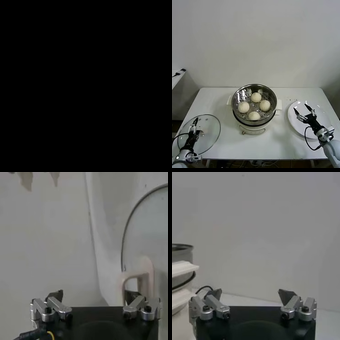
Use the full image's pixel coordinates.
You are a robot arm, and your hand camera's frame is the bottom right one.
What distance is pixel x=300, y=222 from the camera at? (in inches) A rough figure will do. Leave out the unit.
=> 20
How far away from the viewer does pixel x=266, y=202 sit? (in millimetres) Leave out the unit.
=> 527
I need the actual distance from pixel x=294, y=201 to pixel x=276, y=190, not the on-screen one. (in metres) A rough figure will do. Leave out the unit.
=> 0.07
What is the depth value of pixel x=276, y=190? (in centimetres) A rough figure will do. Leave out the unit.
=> 51
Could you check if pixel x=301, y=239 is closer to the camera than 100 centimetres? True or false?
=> True.
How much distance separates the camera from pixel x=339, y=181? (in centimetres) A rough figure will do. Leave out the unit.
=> 46
